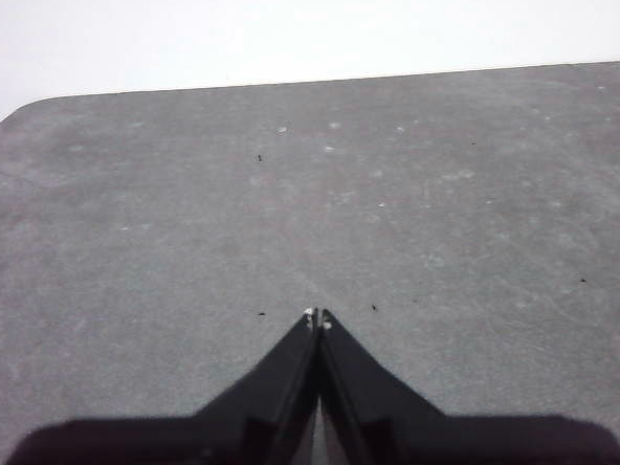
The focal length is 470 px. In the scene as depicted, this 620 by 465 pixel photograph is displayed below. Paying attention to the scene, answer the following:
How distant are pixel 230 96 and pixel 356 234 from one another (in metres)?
0.408

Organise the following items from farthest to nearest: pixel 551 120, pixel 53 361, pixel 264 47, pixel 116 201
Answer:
pixel 264 47 → pixel 551 120 → pixel 116 201 → pixel 53 361

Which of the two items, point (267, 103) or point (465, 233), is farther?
point (267, 103)

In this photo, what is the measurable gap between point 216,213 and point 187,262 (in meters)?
0.073

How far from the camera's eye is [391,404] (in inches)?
3.23

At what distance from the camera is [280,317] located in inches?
12.14

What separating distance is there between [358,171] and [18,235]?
31.1 centimetres

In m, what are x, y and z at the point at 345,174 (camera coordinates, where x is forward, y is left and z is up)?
(0.480, -0.036, 0.059)

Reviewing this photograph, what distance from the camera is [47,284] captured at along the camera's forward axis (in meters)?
0.348

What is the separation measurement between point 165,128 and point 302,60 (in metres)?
0.253

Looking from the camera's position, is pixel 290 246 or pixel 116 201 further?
pixel 116 201

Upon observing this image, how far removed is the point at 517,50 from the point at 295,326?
795mm

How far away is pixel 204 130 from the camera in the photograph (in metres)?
0.593

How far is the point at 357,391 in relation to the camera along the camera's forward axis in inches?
3.42

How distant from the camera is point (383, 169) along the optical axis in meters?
0.486

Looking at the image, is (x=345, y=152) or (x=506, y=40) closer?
(x=345, y=152)

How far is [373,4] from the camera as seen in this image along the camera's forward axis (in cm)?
70.2

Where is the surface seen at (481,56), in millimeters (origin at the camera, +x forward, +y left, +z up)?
(763, -275, 284)

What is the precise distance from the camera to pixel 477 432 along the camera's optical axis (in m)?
0.055

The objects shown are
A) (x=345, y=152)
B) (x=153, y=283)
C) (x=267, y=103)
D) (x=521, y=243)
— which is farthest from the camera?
(x=267, y=103)

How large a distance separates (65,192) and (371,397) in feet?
1.517

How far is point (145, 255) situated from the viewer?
1.224ft

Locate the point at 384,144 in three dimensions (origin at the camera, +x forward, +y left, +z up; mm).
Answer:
(538, -85, 101)
